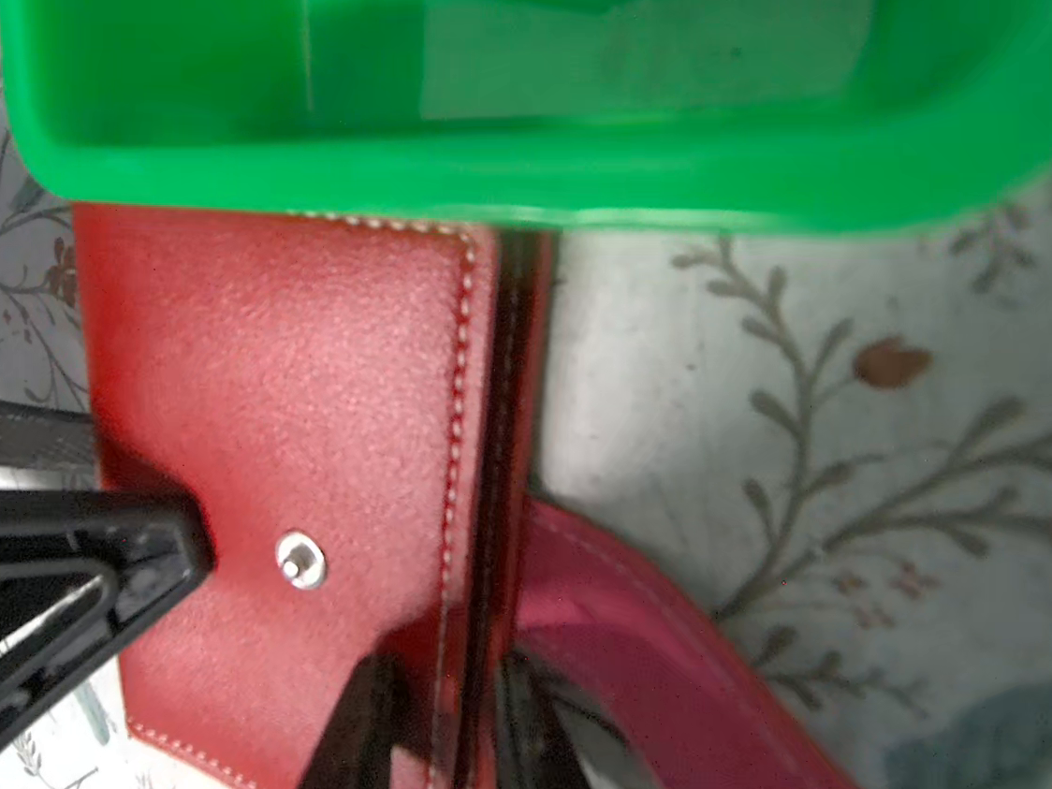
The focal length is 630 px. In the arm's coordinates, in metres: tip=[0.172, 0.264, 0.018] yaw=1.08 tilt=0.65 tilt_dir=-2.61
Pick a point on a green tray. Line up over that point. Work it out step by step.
Green tray: pixel (813, 27)
Spot straight below the gripper: (443, 691)
Gap right in the image ≈ 0.042 m
Gap up in the image ≈ 0.084 m
Image right, in the arm's axes = (cos(yaw), sin(yaw)) = (cos(1.08), sin(1.08)) = (0.471, 0.882)
Image up, in the arm's axes = (-sin(yaw), cos(yaw)) = (-0.882, 0.471)
Move = gap right × image right + gap up × image up = 0.042 × (0.471, 0.882) + 0.084 × (-0.882, 0.471) = (-0.054, 0.077) m
Goal = tip + move = (0.172, 0.264) + (-0.054, 0.077) = (0.118, 0.341) m
Length of the move = √((-0.054)² + 0.077²) = 0.094 m
Lined up already (within 0.02 m)? 0.094 ≥ 0.02, so no
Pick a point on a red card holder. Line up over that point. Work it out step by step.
Red card holder: pixel (289, 343)
Spot straight below the gripper: (443, 691)
Gap right in the image ≈ -0.018 m
Gap up in the image ≈ 0.051 m
Image right, in the arm's axes = (cos(yaw), sin(yaw)) = (cos(1.08), sin(1.08)) = (0.471, 0.882)
Image up, in the arm's axes = (-sin(yaw), cos(yaw)) = (-0.882, 0.471)
Move = gap right × image right + gap up × image up = -0.018 × (0.471, 0.882) + 0.051 × (-0.882, 0.471) = (-0.053, 0.008) m
Goal = tip + move = (0.172, 0.264) + (-0.053, 0.008) = (0.119, 0.272) m
Length of the move = √((-0.053)² + 0.008²) = 0.054 m
Lined up already (within 0.02 m)? 0.054 ≥ 0.02, so no
